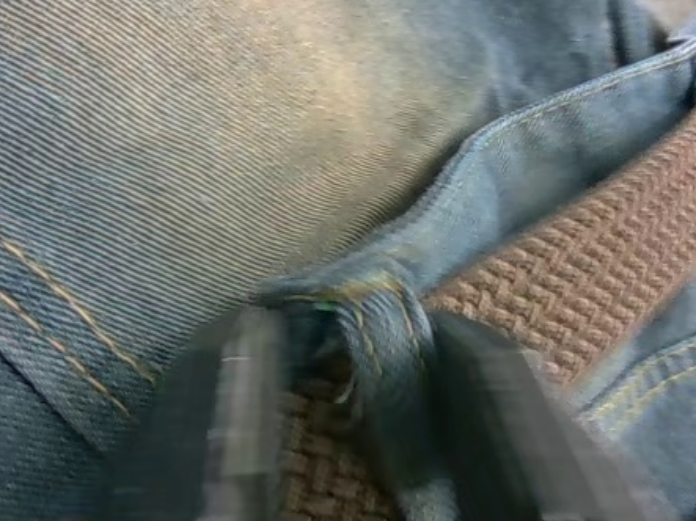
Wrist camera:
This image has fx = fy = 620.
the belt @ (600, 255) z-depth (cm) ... 13
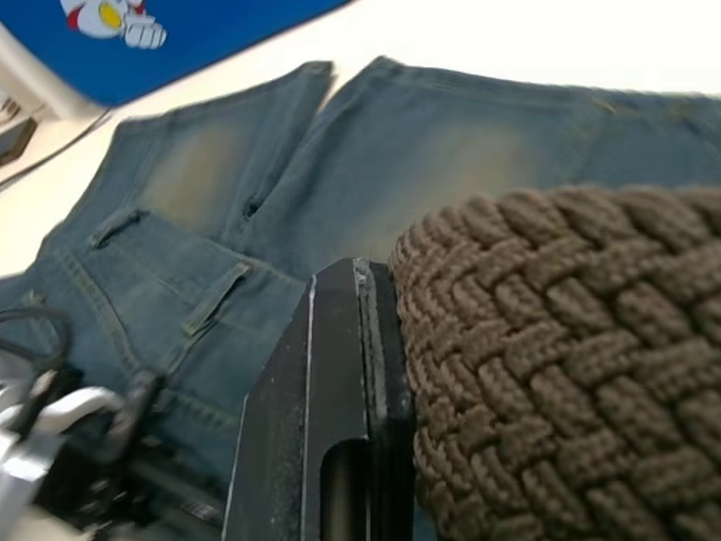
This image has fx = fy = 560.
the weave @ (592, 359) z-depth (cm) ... 6
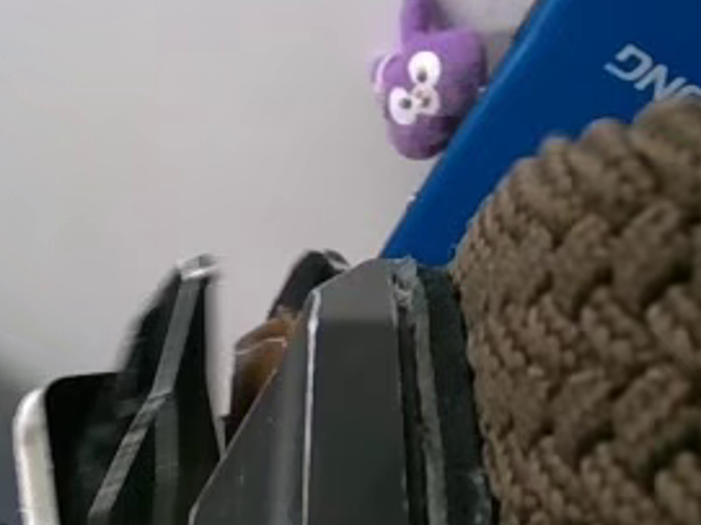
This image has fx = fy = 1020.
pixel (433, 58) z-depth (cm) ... 70
